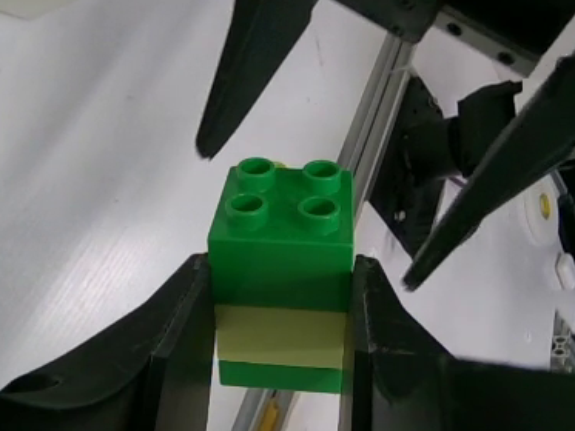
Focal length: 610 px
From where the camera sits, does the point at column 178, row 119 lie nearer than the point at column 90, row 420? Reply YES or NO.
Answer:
NO
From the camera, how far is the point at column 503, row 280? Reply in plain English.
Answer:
It's 829 millimeters away.
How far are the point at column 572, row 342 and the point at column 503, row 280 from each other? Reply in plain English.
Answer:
Looks like 247 millimeters.
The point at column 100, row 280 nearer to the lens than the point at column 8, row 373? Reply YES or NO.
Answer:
NO
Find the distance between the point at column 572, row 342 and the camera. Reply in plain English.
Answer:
Depth: 973 millimeters.
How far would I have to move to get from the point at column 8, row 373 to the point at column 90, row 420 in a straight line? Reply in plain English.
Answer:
Straight line: 298 millimeters.
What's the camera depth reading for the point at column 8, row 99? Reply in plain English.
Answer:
That's 342 millimeters.
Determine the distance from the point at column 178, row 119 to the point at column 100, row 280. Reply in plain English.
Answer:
132 millimeters
